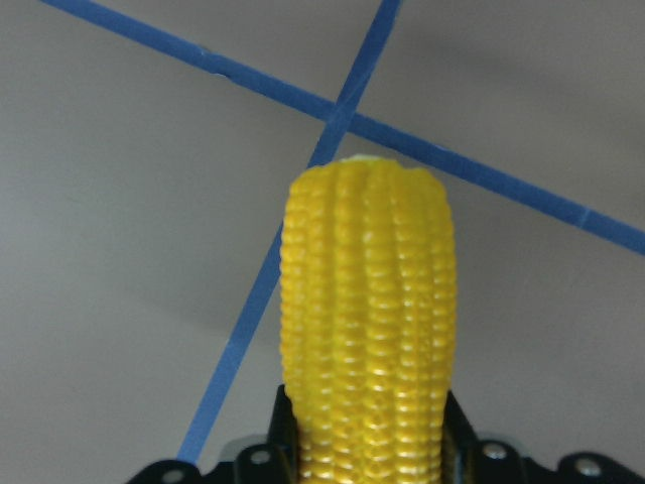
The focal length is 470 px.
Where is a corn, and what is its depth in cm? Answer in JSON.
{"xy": [368, 249], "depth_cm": 12.9}
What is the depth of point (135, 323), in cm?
22.0
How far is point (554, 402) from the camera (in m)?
0.20
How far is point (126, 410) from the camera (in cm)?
21.9
